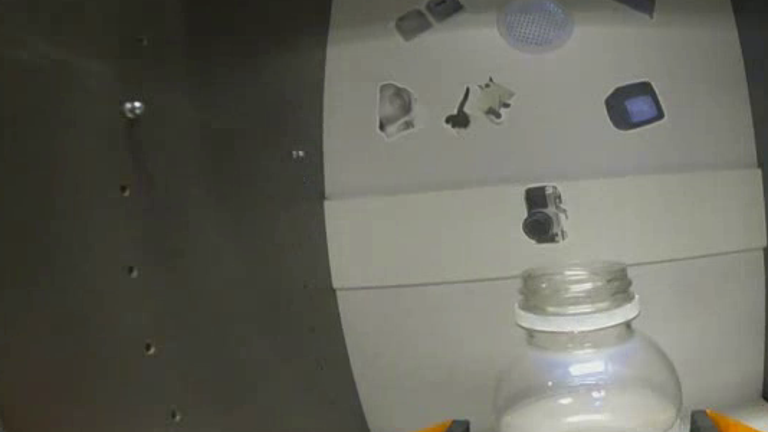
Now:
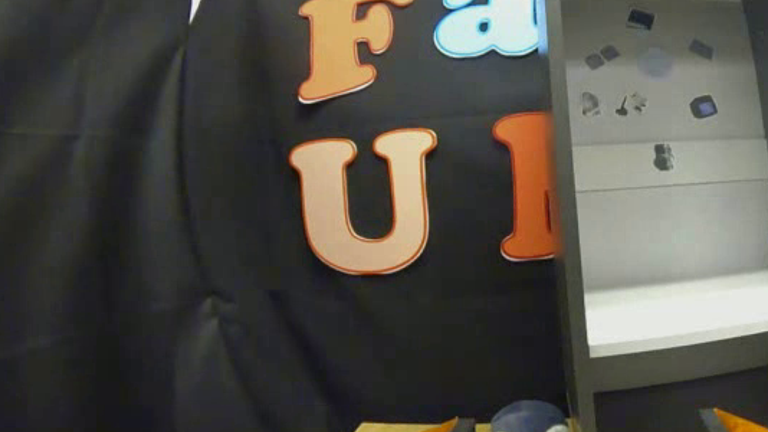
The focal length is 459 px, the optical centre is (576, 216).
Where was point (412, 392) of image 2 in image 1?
out of view
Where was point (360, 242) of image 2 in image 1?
hidden
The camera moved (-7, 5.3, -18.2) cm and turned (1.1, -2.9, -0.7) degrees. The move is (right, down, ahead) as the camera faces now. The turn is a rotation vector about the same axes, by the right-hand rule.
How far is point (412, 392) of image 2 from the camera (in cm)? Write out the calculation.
Match in image 1: out of view, so can't triangulate
Depth ≈ 70.8 cm
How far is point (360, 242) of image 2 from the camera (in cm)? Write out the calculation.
Match in image 1: hidden, so can't triangulate
Depth ≈ 68.9 cm
